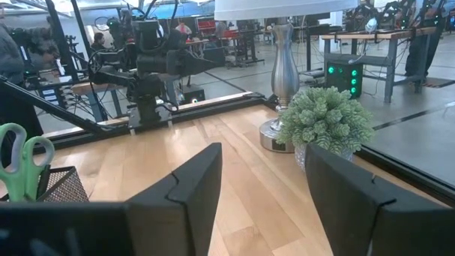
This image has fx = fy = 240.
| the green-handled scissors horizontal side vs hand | left |
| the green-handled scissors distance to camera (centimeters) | 29.8 |
